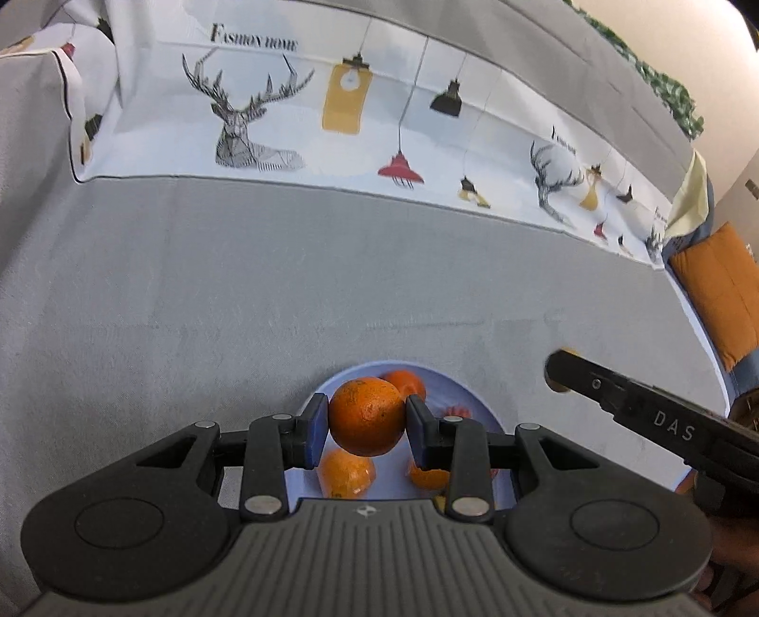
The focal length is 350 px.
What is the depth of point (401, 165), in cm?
52.6
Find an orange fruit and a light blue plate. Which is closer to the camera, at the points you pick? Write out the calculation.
Orange fruit: at (367, 410), depth ~ 12.2 cm
Light blue plate: at (446, 393), depth ~ 30.2 cm
Comparison: 12.2 < 30.2
Closer to the camera: orange fruit
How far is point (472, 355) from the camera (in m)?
0.362
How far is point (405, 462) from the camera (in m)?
0.263
